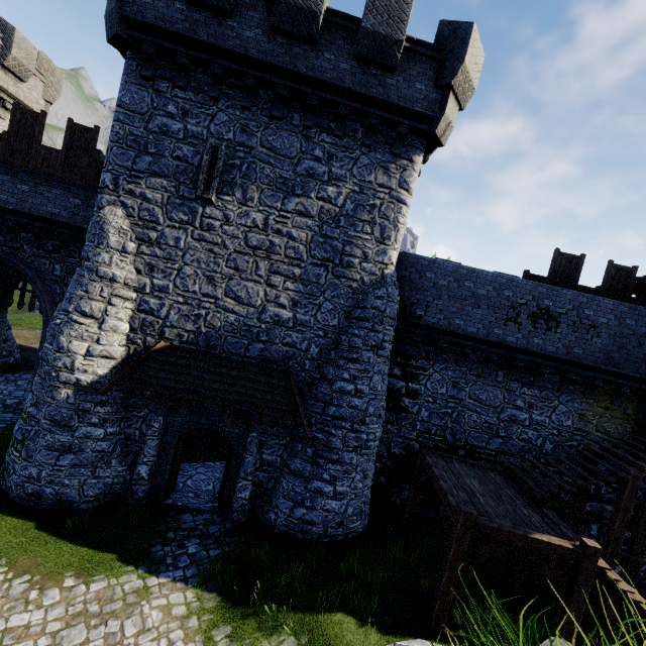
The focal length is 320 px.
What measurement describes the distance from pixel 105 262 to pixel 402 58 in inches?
441

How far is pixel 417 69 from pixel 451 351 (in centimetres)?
983

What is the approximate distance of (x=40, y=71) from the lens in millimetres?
17703

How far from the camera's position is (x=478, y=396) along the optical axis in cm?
1298

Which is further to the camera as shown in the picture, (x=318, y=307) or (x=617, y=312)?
(x=617, y=312)

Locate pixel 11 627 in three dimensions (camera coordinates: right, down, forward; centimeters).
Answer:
(-618, 604, 641)

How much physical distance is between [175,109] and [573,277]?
15770 mm

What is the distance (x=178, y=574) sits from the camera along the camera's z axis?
8.32 m

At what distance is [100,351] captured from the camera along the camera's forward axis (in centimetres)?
991

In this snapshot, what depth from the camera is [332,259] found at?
1082 cm

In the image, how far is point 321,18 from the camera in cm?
936

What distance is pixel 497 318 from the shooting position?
486 inches

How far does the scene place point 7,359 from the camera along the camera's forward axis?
1892cm

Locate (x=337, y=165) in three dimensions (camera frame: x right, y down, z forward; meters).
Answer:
(0.48, -5.19, 10.61)

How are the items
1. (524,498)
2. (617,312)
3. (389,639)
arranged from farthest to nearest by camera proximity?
1. (617,312)
2. (524,498)
3. (389,639)

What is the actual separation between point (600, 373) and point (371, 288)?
9.49 meters

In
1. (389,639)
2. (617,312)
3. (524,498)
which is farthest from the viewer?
(617,312)

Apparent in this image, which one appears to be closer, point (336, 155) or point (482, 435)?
point (336, 155)

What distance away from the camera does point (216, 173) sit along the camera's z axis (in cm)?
1016

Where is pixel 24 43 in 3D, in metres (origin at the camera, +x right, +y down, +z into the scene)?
(-14.71, -13.76, 15.93)

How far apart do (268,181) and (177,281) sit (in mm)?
4376

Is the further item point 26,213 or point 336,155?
point 26,213

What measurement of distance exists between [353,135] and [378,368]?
7.73m
